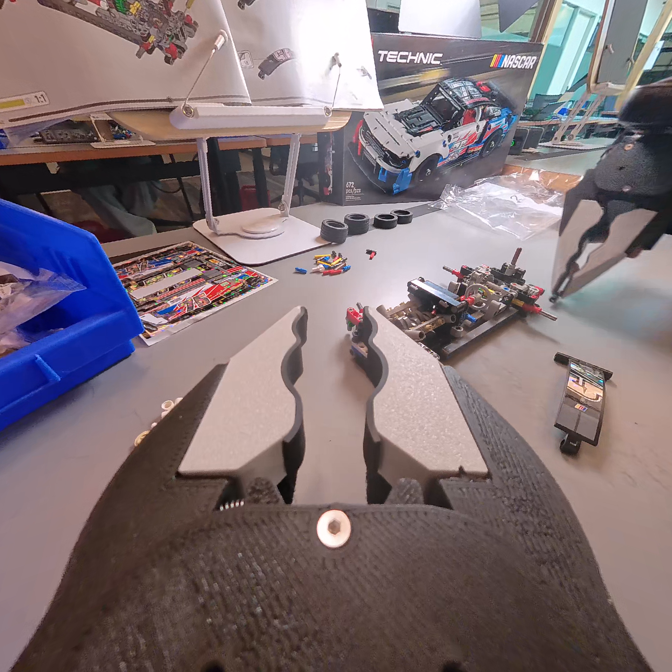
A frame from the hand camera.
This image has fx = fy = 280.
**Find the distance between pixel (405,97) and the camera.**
Approx. 51.6 cm

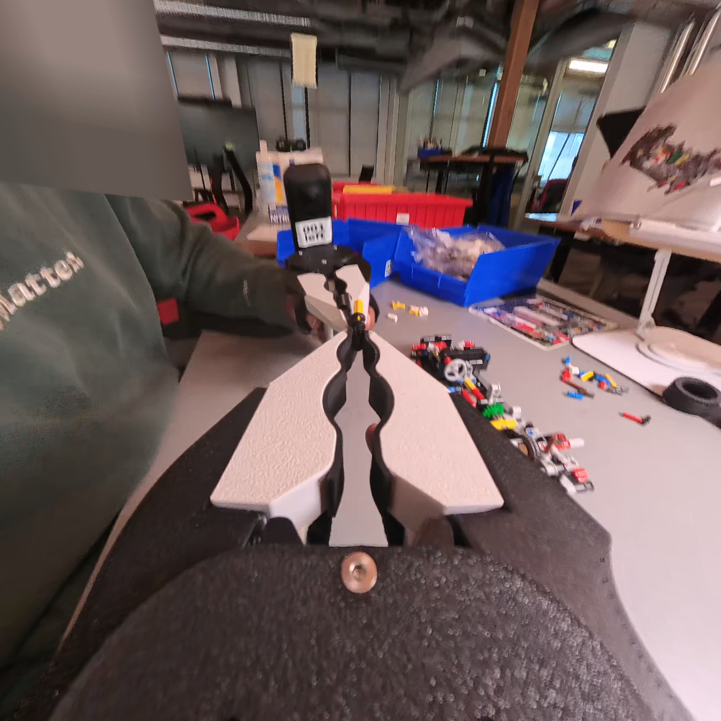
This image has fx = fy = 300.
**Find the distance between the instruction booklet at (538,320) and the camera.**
Approx. 53.9 cm

